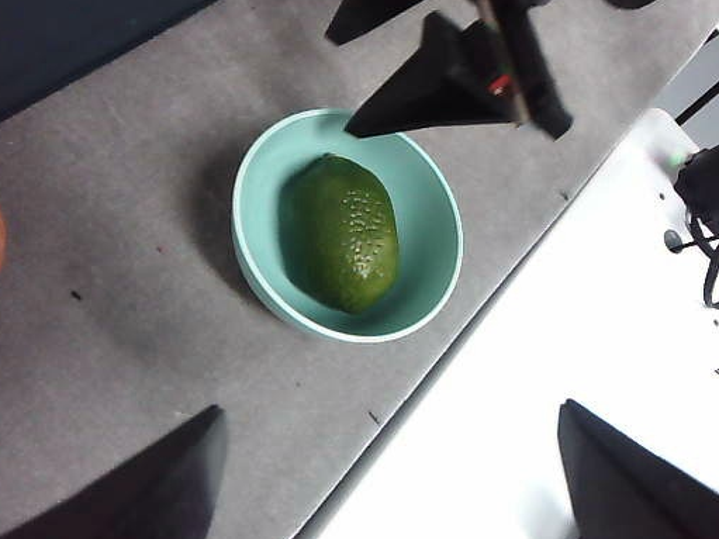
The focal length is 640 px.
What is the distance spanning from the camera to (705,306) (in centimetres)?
47.6

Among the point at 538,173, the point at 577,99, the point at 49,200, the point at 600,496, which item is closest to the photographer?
the point at 600,496

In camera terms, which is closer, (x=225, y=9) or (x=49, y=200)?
(x=49, y=200)

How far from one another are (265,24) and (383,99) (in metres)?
0.13

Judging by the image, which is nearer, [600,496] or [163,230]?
[600,496]

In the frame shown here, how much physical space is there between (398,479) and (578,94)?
32.2cm

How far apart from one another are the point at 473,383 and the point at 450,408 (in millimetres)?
22

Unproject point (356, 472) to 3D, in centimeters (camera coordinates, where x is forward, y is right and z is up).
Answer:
(33.5, -0.1, -10.6)

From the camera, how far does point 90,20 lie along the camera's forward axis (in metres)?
0.34

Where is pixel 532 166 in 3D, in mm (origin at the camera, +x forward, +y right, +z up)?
(445, 122, 73)

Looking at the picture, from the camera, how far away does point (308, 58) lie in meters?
0.39

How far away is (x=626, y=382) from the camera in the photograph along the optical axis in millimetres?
424

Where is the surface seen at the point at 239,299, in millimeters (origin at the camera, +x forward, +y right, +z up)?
(335, -62, -15)

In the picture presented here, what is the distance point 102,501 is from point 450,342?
0.30m

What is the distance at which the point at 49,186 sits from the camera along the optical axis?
312 mm

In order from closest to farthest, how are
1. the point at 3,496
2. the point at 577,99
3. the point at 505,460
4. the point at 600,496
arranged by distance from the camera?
the point at 600,496 → the point at 3,496 → the point at 505,460 → the point at 577,99

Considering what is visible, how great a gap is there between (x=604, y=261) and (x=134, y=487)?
0.41 metres

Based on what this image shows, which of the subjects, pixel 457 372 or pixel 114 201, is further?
pixel 457 372

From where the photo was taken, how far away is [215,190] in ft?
1.14

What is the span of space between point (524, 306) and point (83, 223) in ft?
0.85

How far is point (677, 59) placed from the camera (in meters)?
0.55

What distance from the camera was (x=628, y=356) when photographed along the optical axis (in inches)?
16.98

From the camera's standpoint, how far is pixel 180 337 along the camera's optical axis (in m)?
0.32
